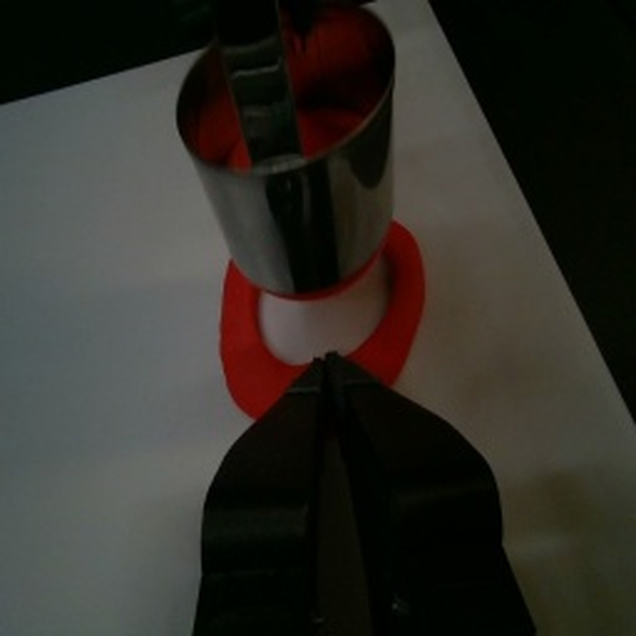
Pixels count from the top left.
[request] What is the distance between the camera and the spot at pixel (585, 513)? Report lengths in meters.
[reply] About 0.115 meters.
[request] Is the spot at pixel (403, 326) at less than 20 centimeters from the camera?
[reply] yes
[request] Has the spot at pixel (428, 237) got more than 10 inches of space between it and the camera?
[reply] no
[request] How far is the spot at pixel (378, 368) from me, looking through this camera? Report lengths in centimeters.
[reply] It's roughly 13.2 centimeters from the lens.
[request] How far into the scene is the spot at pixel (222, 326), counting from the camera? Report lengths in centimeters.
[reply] It's roughly 14.2 centimeters from the lens.
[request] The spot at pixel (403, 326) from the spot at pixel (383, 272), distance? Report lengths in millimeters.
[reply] Roughly 19 millimeters.
